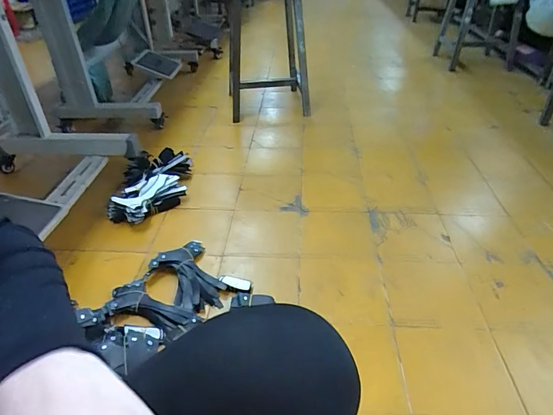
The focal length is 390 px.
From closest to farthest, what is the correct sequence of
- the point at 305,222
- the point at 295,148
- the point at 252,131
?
the point at 305,222 → the point at 295,148 → the point at 252,131

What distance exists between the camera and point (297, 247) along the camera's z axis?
3.394 feet

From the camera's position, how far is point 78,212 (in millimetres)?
1139

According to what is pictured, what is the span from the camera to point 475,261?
95.9cm

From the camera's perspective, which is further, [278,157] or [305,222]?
[278,157]

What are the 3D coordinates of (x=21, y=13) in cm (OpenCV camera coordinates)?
(-141.5, -107.5, 217.2)

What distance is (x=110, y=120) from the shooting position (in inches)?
57.13

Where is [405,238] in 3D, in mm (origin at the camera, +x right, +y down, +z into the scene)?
(334, 80, 1019)

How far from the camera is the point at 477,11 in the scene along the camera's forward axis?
5.991 feet

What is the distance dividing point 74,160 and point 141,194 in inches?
11.87

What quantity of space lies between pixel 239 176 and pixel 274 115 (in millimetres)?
441

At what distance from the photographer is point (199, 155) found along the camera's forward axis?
1424 mm

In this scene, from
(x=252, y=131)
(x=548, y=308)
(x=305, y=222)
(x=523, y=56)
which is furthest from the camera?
(x=523, y=56)

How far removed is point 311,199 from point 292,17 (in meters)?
0.836

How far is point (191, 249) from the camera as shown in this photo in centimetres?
97.5

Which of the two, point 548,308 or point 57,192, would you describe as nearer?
point 548,308

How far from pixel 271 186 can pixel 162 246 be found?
36.9 cm

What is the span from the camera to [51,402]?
0.176 m

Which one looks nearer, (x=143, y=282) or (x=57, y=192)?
(x=143, y=282)

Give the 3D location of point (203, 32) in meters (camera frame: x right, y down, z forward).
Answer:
(-0.429, -1.029, 2.301)

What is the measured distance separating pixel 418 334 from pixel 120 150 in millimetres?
987

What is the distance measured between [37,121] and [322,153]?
2.912ft

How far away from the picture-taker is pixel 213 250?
1054 millimetres
